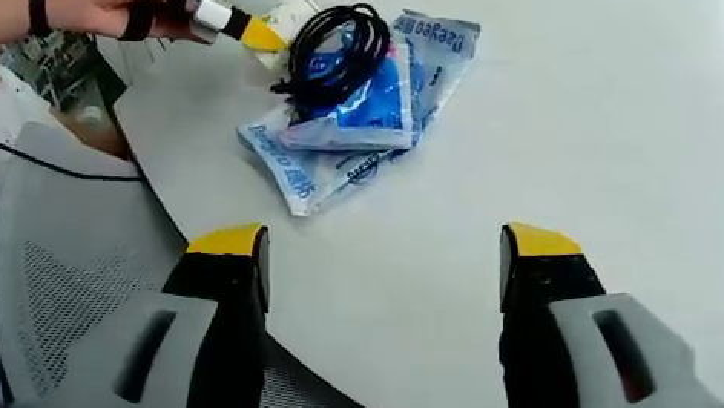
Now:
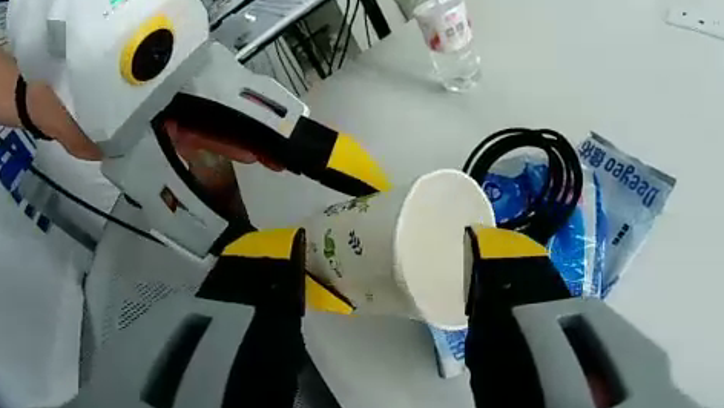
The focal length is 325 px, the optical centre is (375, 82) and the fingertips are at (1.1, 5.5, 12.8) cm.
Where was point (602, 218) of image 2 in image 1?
[416, 68]
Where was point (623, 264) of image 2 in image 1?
[441, 98]
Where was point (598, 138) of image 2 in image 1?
[410, 12]
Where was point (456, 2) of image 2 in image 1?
out of view
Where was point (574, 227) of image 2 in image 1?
[386, 74]
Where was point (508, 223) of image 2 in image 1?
[323, 78]
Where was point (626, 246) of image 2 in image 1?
[442, 84]
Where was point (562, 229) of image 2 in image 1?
[375, 76]
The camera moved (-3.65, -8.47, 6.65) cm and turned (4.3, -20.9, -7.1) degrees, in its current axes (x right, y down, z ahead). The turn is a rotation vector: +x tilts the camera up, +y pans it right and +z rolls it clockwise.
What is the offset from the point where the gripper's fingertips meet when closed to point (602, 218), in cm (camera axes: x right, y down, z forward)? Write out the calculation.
Match in image 1: (416, 68)
Lens distortion: too large to triangulate
Depth by eye: about 18.4 cm
Right of the camera: about 17.0 cm
Down from the camera: about 10.2 cm
From the fingertips = (right, down, depth) - fingertips = (17.0, 10.2, 18.4) - (1.1, 5.5, 12.8) = (15.9, 4.7, 5.6) cm
Between the fingers? no
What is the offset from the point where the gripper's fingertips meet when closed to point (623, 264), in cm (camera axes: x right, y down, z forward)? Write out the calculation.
Match in image 1: (441, 98)
Lens distortion: too large to triangulate
Depth by eye: about 14.7 cm
Right of the camera: about 17.1 cm
Down from the camera: about 12.6 cm
From the fingertips = (right, down, depth) - fingertips = (17.1, 12.6, 14.7) - (1.1, 5.5, 12.8) = (16.0, 7.1, 1.9) cm
Between the fingers? no
